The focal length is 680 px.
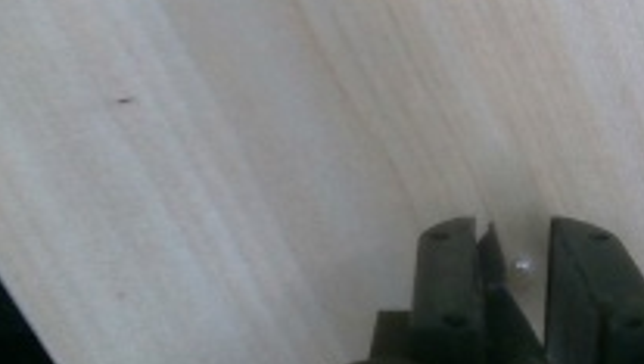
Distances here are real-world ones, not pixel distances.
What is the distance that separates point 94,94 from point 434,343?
0.08 metres

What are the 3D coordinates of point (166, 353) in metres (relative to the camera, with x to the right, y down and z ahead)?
(-0.029, 0.033, 0.135)

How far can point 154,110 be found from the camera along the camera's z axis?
12.4 centimetres

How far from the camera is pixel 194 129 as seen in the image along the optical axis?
0.12m

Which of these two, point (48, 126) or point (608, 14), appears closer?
point (608, 14)

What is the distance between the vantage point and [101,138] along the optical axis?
127 millimetres

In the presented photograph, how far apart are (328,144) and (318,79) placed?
1.1 cm

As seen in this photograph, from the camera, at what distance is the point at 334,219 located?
122 mm

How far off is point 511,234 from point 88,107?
75mm

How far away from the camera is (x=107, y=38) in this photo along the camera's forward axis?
122 millimetres

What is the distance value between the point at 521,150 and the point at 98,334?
0.283 ft

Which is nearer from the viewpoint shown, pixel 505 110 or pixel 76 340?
pixel 505 110

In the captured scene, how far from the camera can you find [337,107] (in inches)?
4.62

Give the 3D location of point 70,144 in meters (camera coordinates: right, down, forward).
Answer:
(-0.043, -0.006, 0.128)

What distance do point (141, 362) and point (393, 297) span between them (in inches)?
2.00

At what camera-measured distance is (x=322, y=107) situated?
0.12 meters

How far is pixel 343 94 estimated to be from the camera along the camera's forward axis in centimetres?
11.7

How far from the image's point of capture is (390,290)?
0.404 ft

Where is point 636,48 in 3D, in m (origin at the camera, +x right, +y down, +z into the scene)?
(0.051, -0.022, 0.105)

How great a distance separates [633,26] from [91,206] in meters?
0.10
